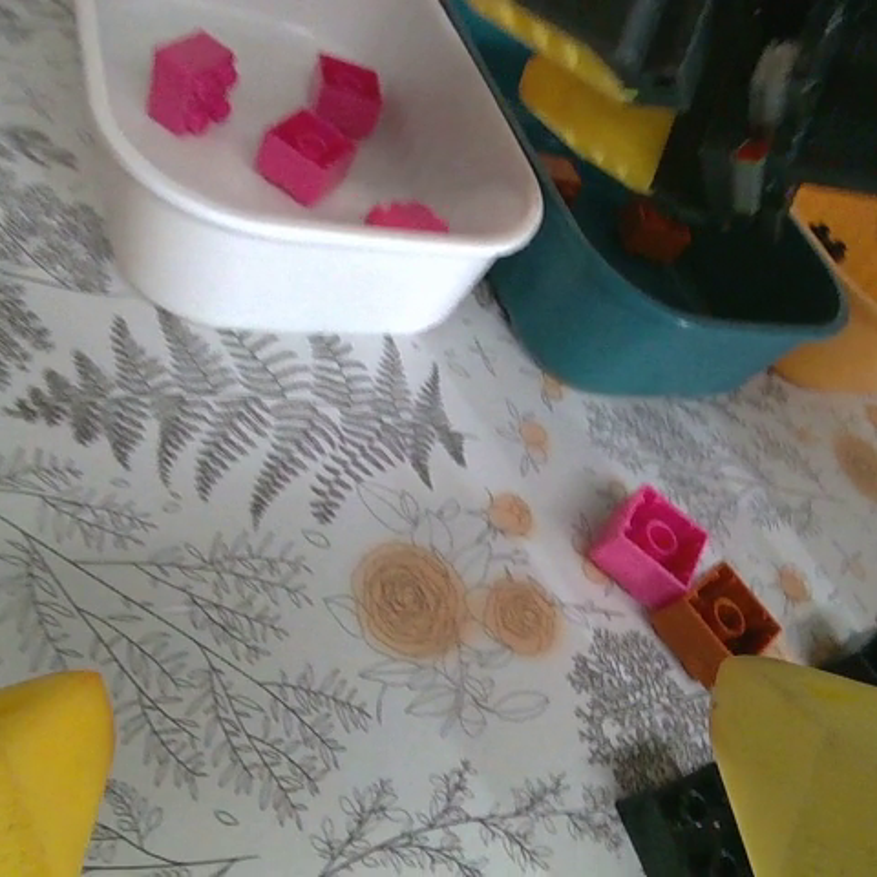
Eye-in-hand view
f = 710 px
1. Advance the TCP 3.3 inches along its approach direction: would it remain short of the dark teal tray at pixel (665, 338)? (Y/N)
Y
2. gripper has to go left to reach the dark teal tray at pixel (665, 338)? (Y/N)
N
